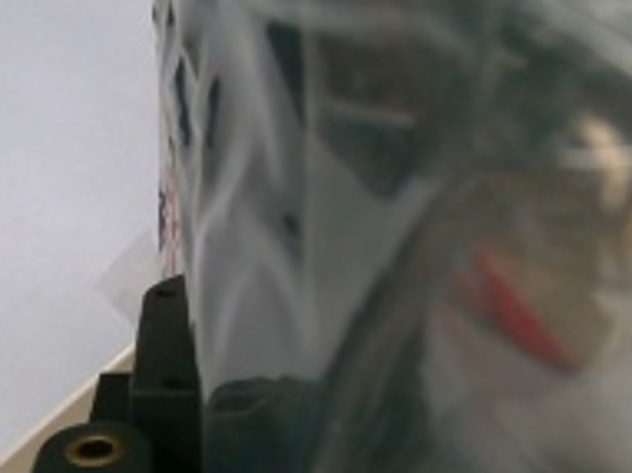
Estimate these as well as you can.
Tell me how far into the scene point 64,372 sits, measured from the camera. (in cm)

33.3 centimeters

Nearer to camera: point 134,87, or point 71,329?

Point 71,329

Report the depth value at point 107,110. (in cm)

44.6 centimeters

Give me the direct distance from point 64,372 to point 4,18. (in cm)

28.4 centimeters

